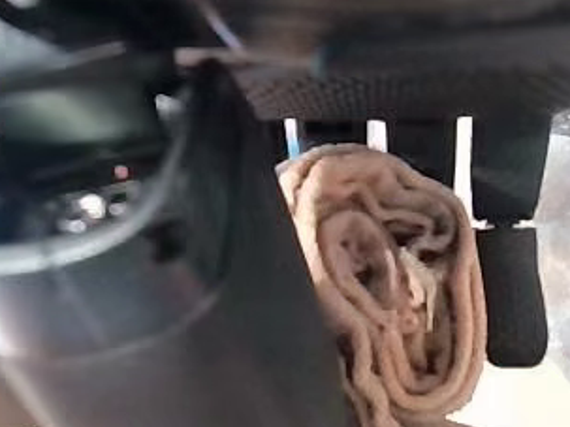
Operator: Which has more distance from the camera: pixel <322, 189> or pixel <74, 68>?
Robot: Pixel <322, 189>.
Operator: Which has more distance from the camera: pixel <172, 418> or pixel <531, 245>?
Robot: Pixel <531, 245>.
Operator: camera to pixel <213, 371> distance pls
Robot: About 64 mm.
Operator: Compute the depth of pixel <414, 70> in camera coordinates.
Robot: About 66 mm.
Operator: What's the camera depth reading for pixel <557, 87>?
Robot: About 77 mm.
